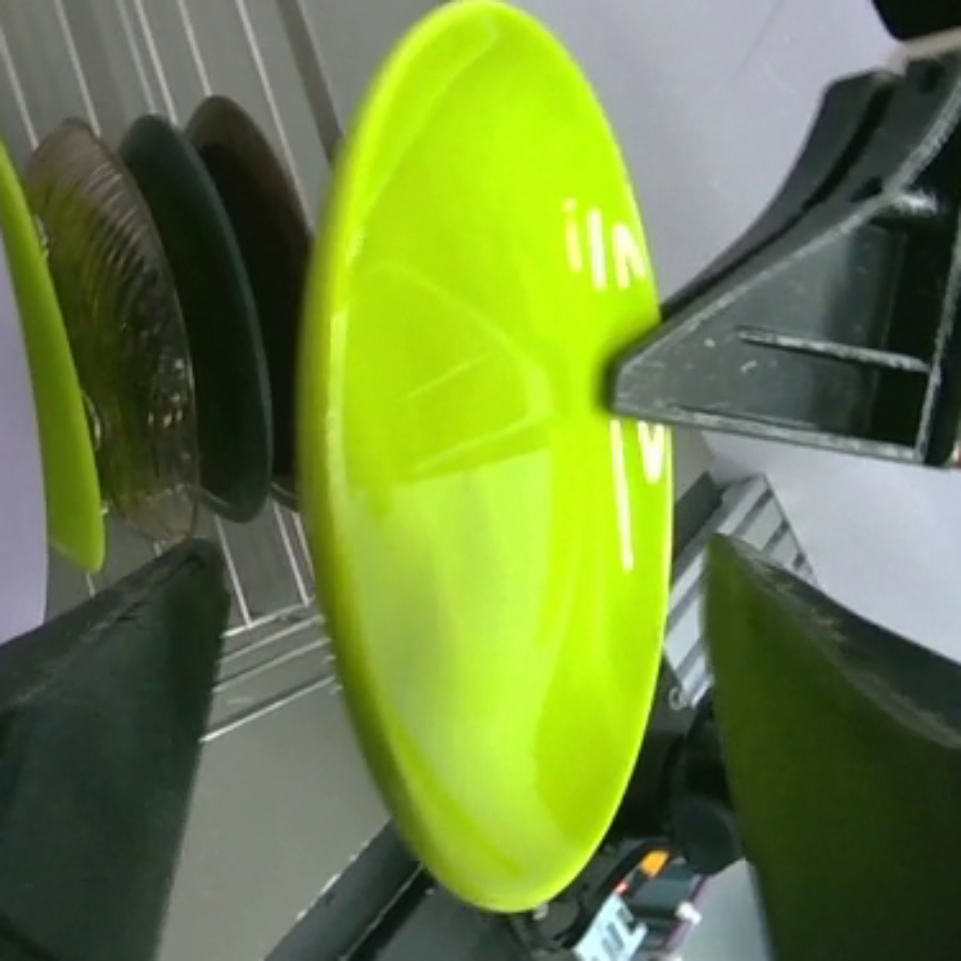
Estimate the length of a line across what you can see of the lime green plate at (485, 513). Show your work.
True size ~ 13.7 cm
Edge pixels: (449, 7), (518, 909)
Size in the image = sqrt((518 - 449)**2 + (909 - 7)**2) = 905 px
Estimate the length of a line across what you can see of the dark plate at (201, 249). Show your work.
True size ~ 13.7 cm
Edge pixels: (159, 118), (257, 513)
Size in the image = sqrt((257 - 159)**2 + (513 - 118)**2) = 407 px
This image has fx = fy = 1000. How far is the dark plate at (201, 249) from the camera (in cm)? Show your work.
Distance = focal length * true size / size in the image = 1000 * 13.7 / 407 = 33.7 cm
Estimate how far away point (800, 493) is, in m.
0.779
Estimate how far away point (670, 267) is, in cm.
75.8
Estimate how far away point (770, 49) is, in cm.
65.2
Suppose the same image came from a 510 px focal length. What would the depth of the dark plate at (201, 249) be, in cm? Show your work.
Distance = focal length * true size / size in the image = 510 * 13.7 / 407 = 17.2 cm
